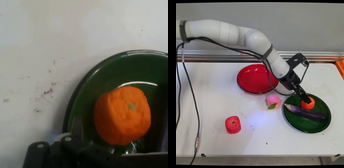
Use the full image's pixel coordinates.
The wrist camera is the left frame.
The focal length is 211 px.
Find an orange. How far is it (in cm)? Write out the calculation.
Location: (122, 115)
Edge pixels: (94, 125), (149, 107)
Size in pixels = sqrt((149 - 94)^2 + (125 - 107)^2) = 58 px
Real size ≈ 6.5 cm
Distance from the camera = focal length * real size / size in pixels = 211 * 6.5 / 58 = 23.6 cm
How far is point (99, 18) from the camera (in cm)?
31.5
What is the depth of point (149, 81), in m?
0.291
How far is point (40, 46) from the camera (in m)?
0.276
